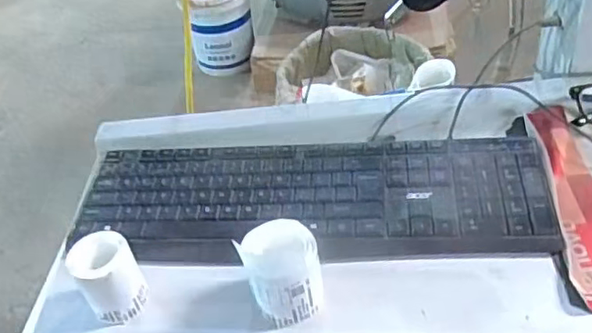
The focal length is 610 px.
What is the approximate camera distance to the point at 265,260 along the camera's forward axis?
450mm

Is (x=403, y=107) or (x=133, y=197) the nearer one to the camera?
(x=133, y=197)

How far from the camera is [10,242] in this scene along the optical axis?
6.525 feet

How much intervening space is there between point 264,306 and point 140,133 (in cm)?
27.6

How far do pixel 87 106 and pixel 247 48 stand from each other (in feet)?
2.314

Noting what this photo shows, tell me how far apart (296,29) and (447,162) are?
6.590 ft

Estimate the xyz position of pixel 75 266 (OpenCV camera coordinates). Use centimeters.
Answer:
(-17.6, 7.9, 49.0)

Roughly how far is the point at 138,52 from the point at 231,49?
51.5cm

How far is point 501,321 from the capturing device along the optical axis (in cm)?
46.7

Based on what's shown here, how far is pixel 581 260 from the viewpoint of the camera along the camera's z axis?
1.614ft

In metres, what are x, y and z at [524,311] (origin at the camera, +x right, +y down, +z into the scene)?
(0.174, 0.111, 0.469)

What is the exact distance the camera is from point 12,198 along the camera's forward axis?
2161mm

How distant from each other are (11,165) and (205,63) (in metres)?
0.828

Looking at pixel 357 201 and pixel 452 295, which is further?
pixel 357 201

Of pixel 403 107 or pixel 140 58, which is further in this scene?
pixel 140 58

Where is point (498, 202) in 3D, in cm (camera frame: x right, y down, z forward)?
(17.2, 3.0, 52.2)

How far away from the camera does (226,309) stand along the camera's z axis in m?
0.507

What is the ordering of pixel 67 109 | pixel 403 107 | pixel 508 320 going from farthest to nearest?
pixel 67 109 → pixel 403 107 → pixel 508 320

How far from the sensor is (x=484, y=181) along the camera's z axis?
1.771 ft

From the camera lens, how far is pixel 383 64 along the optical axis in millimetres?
1439

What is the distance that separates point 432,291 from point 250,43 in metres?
2.107

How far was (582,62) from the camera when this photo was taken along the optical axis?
2.055 feet

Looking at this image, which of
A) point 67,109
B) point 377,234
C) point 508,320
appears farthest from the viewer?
point 67,109
